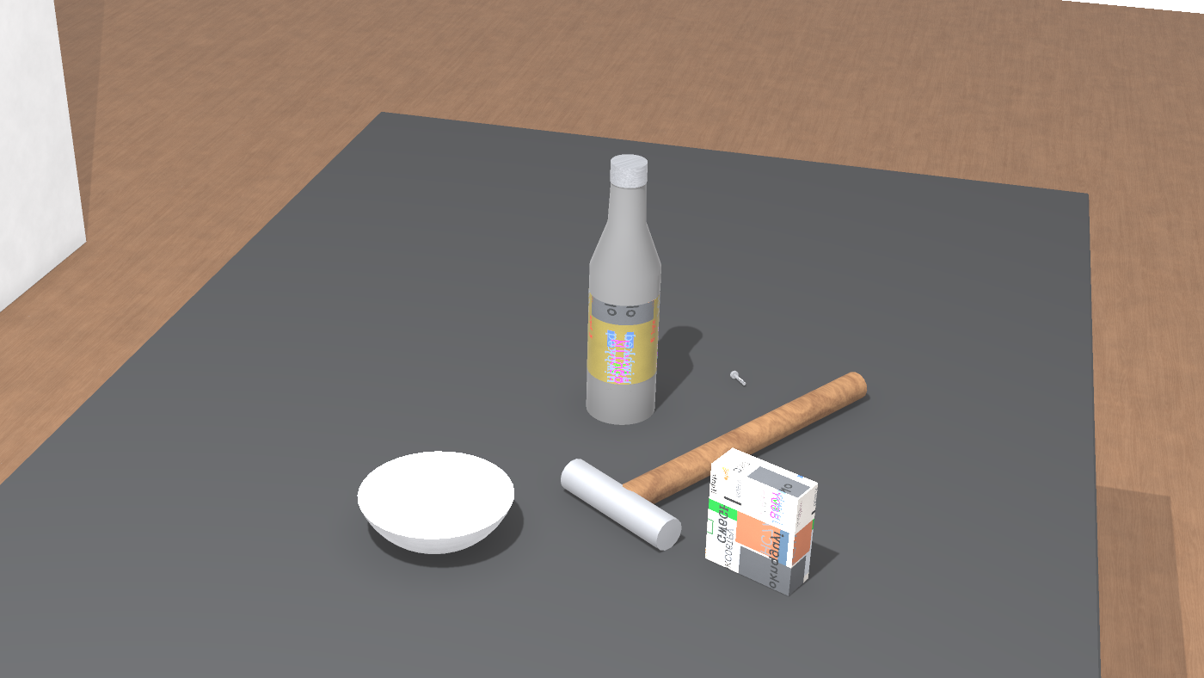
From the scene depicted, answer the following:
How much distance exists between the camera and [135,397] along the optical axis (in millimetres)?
1454

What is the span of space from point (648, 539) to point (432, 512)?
172 millimetres

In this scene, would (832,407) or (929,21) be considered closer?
(832,407)

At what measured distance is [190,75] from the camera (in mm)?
4629

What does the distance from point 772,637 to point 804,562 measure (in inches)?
2.83

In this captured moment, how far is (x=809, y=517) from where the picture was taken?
1215mm

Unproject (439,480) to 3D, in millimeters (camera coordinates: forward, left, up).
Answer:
(1323, 129, -112)

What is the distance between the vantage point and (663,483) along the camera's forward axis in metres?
1.320

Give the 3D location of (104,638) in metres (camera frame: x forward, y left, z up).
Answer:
(1.168, 0.347, -0.209)

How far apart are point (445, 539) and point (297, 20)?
4.089 m

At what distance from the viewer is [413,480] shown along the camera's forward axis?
1.318m

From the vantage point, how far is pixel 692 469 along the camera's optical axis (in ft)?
4.396

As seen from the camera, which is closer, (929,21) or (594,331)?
(594,331)

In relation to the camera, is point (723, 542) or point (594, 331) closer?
point (723, 542)

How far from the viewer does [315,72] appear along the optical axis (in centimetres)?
467.3

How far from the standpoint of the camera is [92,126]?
4283 mm

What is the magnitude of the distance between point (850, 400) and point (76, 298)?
2.384 metres
